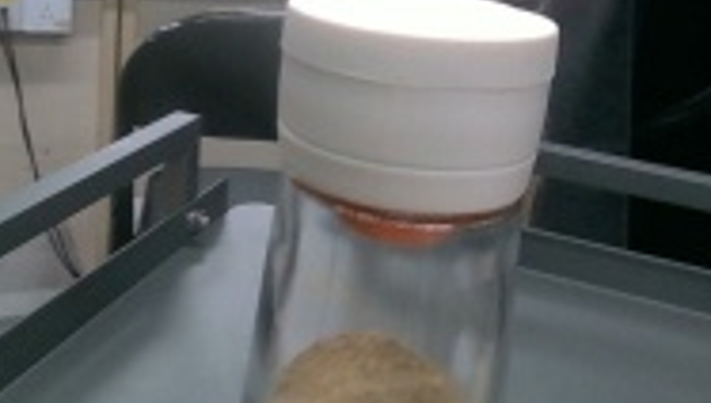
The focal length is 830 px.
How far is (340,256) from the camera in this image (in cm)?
19.3

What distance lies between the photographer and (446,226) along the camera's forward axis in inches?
7.42

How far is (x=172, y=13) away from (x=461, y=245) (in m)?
1.38

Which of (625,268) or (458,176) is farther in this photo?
(625,268)

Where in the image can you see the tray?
[157,359]

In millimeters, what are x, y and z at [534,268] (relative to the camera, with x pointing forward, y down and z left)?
(400, 30, -81)

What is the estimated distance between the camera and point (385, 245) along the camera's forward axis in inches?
7.44

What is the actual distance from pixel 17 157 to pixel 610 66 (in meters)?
1.09

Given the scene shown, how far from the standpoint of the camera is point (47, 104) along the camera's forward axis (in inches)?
56.40

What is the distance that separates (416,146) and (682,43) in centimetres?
150.4

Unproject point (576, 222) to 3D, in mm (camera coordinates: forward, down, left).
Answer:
(1602, 34, -400)

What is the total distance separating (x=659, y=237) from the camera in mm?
1692

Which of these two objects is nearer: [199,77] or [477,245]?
[477,245]

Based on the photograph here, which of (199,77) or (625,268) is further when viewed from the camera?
(199,77)

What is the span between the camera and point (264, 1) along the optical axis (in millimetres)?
1556

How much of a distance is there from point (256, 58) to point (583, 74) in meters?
0.81

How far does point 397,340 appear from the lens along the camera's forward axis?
7.73 inches

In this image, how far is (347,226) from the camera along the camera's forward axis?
19.0 cm
